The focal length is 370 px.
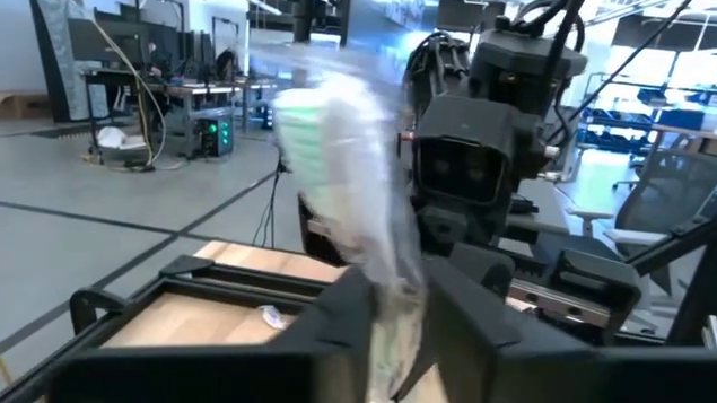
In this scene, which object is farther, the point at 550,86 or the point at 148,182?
the point at 148,182

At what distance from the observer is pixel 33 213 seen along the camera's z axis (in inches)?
104.79

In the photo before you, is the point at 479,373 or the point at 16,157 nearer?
the point at 479,373

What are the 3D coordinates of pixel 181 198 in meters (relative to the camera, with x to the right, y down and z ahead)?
(-1.582, -0.031, 3.261)

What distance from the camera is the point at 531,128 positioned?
201mm

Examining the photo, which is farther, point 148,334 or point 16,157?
point 16,157

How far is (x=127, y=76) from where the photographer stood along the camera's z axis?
3875 mm

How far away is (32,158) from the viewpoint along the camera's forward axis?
3846 mm

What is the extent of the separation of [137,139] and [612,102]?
18.087 feet

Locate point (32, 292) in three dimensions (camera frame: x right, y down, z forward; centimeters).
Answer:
(-164.7, 46.2, 183.4)

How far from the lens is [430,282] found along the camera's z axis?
0.299 feet

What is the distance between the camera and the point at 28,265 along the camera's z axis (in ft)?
6.74

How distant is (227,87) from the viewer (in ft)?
15.88

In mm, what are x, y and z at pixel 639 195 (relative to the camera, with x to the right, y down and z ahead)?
(1568, -32, 2007)

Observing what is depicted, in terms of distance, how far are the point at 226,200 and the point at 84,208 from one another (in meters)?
1.07

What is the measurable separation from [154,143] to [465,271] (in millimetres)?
4649

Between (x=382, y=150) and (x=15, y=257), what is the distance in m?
2.86

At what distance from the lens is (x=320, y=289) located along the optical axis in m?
0.57

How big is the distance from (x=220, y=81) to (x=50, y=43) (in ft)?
7.52

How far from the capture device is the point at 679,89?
4.04 metres

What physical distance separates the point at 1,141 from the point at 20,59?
1303 millimetres

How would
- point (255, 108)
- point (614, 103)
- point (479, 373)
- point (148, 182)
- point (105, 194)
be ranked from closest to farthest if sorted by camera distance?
point (479, 373) < point (105, 194) < point (148, 182) < point (614, 103) < point (255, 108)

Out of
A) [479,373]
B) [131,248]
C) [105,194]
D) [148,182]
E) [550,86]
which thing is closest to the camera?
[479,373]
